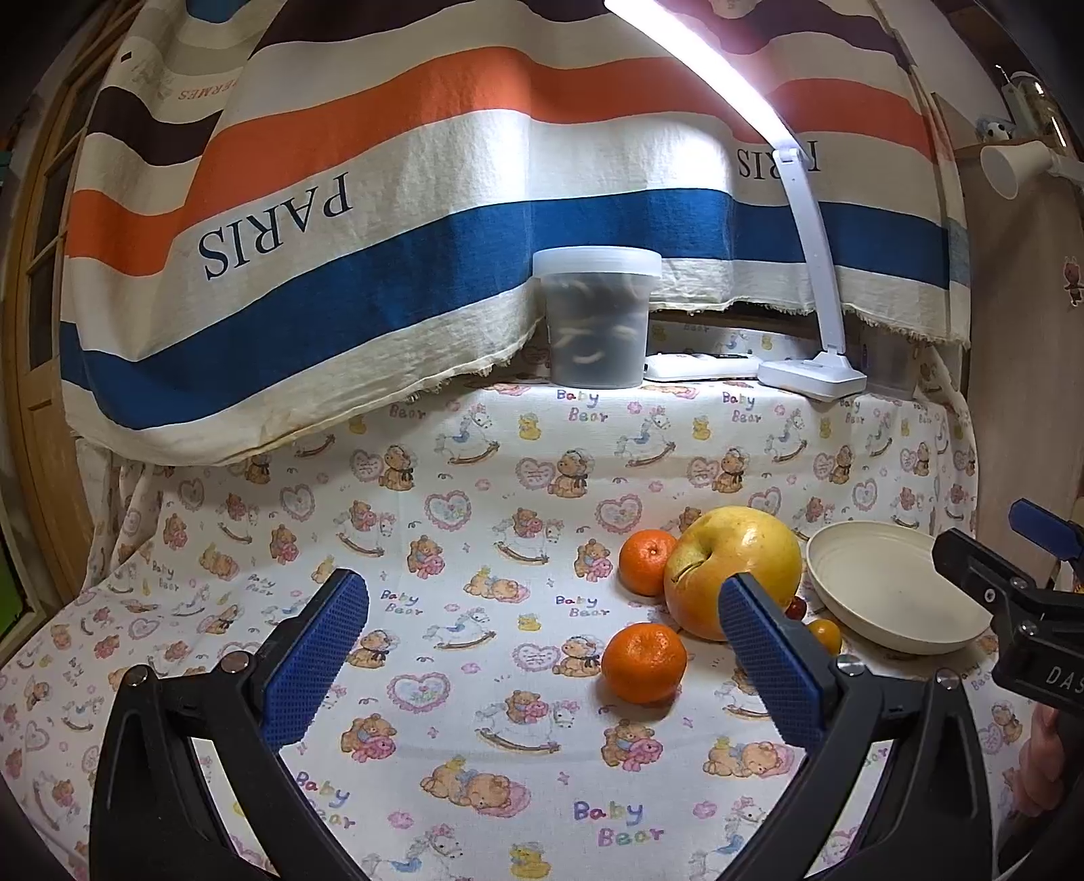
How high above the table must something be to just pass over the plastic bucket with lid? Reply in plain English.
Its top is 24.2 cm up.
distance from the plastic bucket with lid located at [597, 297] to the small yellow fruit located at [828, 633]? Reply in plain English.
Straight line: 27.7 cm.
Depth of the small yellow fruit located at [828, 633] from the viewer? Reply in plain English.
Depth: 19.2 cm.
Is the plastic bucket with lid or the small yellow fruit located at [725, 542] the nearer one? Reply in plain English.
Should be the small yellow fruit.
